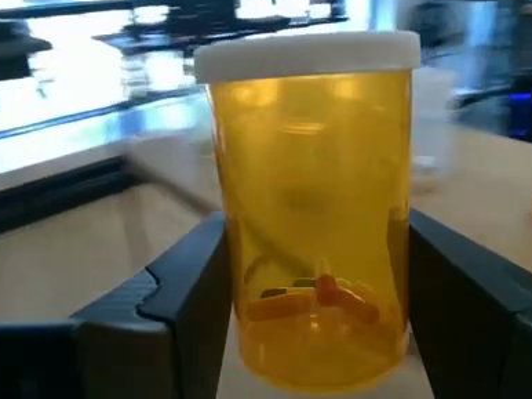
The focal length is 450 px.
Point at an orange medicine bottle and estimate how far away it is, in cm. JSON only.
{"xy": [310, 213], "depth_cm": 8.3}
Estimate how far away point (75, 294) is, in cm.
39.3
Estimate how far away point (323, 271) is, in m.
0.085
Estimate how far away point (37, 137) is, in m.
2.881
